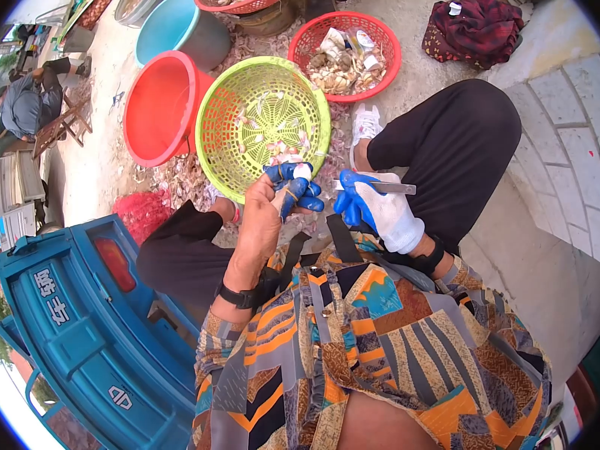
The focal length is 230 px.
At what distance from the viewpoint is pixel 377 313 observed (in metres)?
0.23

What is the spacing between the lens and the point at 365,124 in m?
0.59

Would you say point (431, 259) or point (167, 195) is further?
point (167, 195)

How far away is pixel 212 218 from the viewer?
0.69 m

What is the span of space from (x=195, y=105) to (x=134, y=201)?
2.321 feet

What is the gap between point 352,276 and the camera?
0.29 metres

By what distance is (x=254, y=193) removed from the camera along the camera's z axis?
12.43 inches

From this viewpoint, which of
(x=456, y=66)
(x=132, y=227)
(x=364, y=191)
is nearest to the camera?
(x=364, y=191)

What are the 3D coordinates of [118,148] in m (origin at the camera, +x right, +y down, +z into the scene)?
(-1.111, -0.463, 1.035)

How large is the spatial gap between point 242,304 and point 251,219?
139 millimetres

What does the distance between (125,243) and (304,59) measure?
2.922ft

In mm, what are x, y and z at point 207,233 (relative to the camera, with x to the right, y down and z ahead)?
(-263, 25, 625)

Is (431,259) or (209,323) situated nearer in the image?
(431,259)

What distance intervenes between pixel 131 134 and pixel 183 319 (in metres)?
0.71

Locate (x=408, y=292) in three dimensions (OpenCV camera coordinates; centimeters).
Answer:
(12.3, 7.6, 23.3)

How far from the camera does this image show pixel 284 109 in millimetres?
529

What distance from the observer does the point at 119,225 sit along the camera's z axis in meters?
0.63

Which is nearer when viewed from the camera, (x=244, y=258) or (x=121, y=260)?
(x=244, y=258)

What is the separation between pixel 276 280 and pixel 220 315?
4.48 inches

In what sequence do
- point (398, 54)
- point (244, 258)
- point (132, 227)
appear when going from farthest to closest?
point (132, 227) > point (398, 54) > point (244, 258)

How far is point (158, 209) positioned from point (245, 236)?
0.93 m

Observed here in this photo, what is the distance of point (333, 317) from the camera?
0.805ft

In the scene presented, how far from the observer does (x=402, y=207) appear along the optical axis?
0.27m
